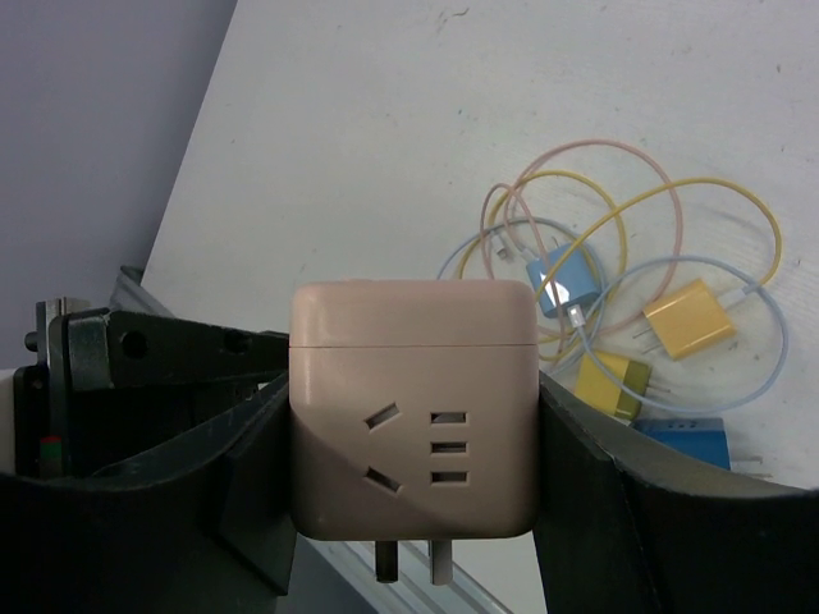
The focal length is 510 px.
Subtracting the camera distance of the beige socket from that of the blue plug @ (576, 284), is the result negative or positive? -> positive
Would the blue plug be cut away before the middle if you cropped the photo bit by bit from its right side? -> yes
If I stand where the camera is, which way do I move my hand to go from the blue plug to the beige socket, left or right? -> left
